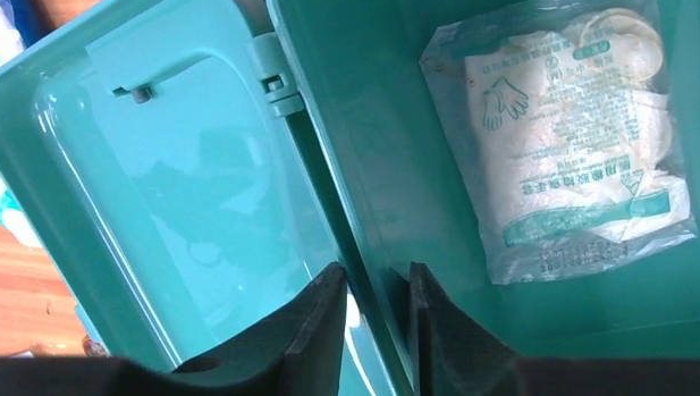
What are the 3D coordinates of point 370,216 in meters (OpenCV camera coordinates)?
(0.006, 0.005, 0.129)

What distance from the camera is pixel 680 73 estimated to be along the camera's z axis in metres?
0.182

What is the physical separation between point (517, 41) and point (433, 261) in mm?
96

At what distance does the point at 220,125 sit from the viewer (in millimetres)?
187

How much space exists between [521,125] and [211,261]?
143 millimetres

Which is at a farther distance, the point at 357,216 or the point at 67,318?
the point at 67,318

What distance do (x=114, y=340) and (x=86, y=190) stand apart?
0.068m

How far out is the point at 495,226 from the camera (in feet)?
0.697

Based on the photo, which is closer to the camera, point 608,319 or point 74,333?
point 608,319

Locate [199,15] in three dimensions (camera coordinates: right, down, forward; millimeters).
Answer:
(-48, -58, 162)

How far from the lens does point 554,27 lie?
0.185 metres

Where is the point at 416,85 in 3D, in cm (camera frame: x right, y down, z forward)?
(2.7, -4.4, 19.1)

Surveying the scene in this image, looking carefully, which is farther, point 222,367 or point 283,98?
point 283,98

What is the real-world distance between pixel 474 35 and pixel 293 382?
16.6 centimetres

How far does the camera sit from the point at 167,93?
0.189 m

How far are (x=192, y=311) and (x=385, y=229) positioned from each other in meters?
0.133

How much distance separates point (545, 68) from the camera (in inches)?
7.37

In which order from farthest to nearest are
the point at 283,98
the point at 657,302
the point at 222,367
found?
the point at 657,302, the point at 283,98, the point at 222,367

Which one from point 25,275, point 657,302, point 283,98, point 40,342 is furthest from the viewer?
point 40,342

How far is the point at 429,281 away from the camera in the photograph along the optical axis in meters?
0.119

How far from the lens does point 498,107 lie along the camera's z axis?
0.642ft

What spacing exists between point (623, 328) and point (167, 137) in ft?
0.730

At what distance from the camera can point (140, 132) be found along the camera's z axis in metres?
0.202
